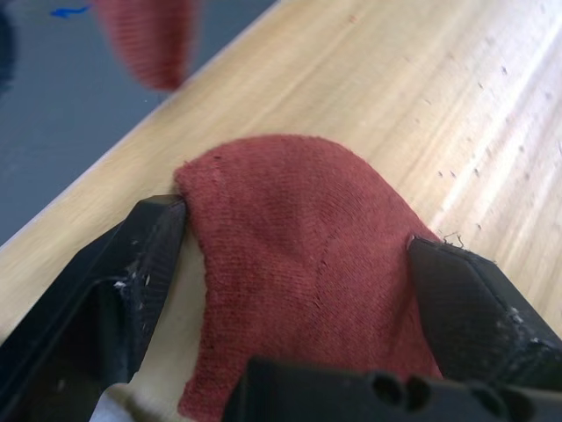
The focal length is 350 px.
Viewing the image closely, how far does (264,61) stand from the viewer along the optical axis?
0.430ft

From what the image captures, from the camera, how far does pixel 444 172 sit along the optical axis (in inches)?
5.17

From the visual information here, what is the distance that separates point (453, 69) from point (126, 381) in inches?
6.45

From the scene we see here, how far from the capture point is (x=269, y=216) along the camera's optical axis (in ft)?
0.320

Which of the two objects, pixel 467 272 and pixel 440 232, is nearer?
pixel 467 272

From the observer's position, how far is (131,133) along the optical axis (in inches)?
4.28

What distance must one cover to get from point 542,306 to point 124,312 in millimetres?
134

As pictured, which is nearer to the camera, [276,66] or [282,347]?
[282,347]

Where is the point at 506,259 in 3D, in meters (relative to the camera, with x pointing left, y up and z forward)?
(-0.081, -0.017, 0.124)

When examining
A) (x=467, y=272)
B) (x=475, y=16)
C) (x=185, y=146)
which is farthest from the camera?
(x=475, y=16)

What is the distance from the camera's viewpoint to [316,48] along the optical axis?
14.1 centimetres

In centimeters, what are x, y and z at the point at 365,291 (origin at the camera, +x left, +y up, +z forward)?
(-2.4, -2.2, 9.8)

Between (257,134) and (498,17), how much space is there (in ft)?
0.447

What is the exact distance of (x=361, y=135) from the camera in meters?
0.130

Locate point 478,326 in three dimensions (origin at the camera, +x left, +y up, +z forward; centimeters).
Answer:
(-4.1, -2.4, 7.2)

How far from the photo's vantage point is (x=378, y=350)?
0.094m

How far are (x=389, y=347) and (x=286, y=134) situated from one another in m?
0.073

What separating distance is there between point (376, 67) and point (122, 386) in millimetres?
144

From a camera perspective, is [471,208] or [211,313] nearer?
[211,313]

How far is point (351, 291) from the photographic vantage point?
0.097 metres

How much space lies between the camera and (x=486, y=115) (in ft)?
0.467

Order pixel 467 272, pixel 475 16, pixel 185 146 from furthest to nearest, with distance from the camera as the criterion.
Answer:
pixel 475 16, pixel 185 146, pixel 467 272
